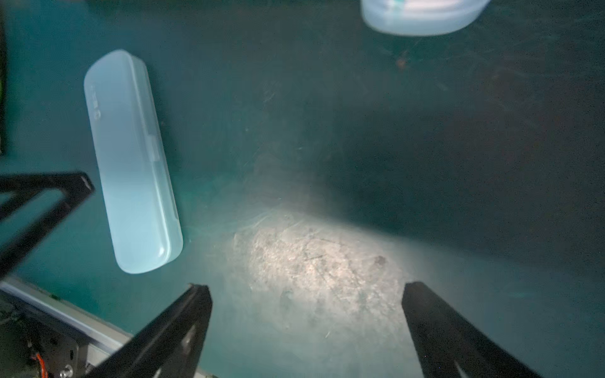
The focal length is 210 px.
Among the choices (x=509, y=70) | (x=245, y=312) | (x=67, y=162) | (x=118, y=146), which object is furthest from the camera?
(x=67, y=162)

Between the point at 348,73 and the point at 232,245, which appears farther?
the point at 232,245

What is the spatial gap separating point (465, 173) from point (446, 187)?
16mm

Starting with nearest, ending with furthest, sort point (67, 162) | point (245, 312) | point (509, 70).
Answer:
point (509, 70) < point (245, 312) < point (67, 162)

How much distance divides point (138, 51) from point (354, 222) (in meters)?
0.28

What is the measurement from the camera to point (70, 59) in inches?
10.31

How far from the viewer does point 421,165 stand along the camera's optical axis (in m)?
0.16

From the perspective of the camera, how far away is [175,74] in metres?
0.22

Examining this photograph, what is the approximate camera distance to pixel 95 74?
232mm

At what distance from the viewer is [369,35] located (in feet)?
0.56

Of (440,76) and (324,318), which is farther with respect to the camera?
(324,318)

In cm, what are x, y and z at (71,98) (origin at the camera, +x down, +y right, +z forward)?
(-9.5, -28.4, 26.0)

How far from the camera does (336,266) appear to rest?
17.6 cm

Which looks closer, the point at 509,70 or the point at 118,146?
the point at 509,70

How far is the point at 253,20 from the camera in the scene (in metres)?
0.20

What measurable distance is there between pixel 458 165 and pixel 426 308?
116 millimetres

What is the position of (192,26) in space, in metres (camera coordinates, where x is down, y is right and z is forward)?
(-0.147, -0.111, 0.215)

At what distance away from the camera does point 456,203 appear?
0.507 ft

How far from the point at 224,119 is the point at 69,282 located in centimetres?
28.2

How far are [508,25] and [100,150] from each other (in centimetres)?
38.1

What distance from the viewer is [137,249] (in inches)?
8.39

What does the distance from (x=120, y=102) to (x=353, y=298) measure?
0.29m

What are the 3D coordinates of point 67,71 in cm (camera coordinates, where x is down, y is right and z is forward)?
(-12.8, -29.2, 26.3)
